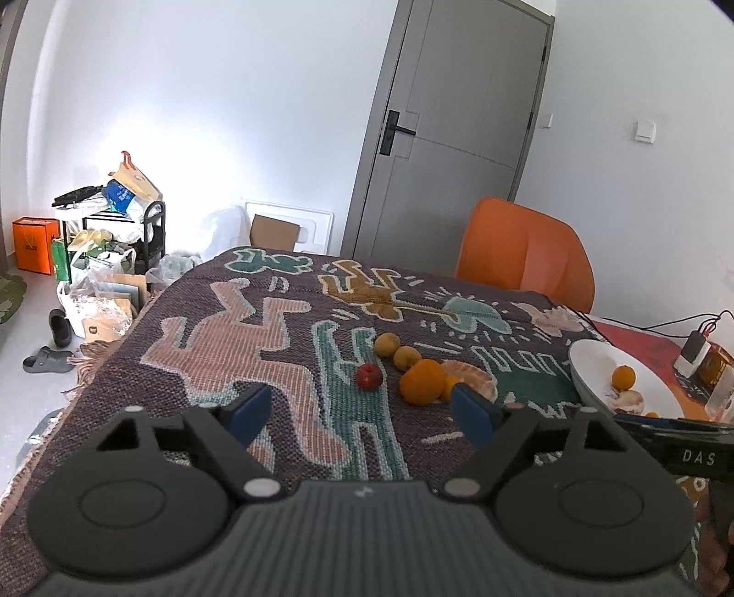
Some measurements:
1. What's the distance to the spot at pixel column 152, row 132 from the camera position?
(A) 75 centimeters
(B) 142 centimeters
B
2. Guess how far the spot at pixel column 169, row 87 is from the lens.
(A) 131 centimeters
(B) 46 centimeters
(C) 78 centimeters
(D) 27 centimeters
A
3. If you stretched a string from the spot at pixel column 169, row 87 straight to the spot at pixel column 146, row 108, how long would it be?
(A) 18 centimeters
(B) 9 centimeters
A
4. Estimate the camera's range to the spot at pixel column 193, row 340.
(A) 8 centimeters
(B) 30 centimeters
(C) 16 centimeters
B
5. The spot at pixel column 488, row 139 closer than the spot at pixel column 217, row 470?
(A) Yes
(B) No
B
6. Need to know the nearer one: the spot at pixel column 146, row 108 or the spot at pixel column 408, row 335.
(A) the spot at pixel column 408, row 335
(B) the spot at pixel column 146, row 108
A
